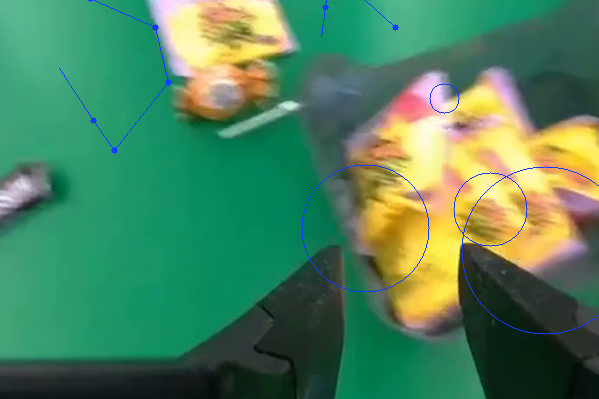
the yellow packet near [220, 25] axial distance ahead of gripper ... 0.242 metres
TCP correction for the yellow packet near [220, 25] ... 0.102 metres to the left, 0.052 metres up
